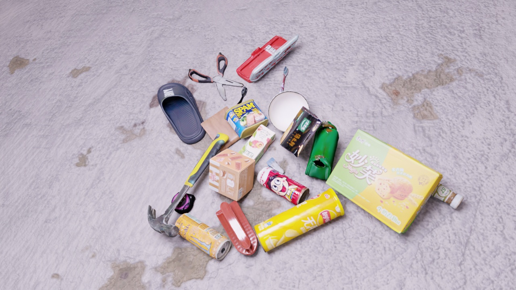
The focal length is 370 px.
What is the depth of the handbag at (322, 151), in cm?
94.7
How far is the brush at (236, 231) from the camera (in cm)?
91.4
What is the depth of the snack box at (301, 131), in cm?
97.2
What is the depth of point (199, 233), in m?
0.903
